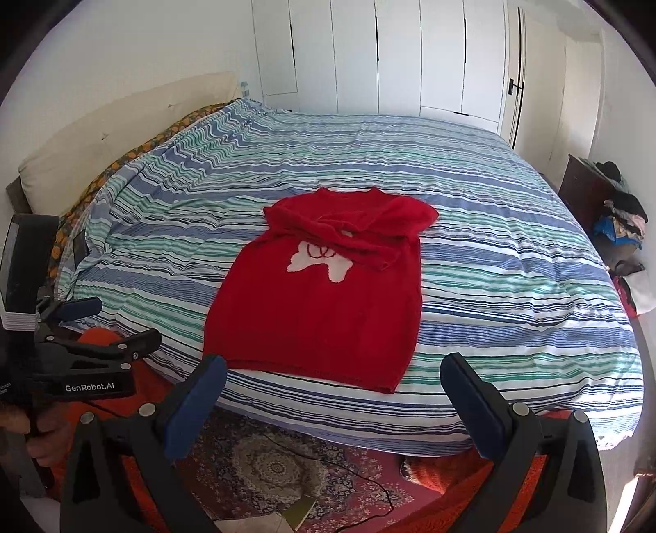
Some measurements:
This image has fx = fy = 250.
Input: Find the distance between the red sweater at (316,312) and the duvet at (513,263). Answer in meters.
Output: 0.407
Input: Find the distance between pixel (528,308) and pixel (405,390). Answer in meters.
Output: 0.274
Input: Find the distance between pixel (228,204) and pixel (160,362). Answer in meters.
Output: 0.468
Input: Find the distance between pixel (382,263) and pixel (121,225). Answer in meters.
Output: 0.817
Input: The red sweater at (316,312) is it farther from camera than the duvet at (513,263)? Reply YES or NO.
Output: NO
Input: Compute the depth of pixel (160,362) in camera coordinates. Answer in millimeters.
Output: 348
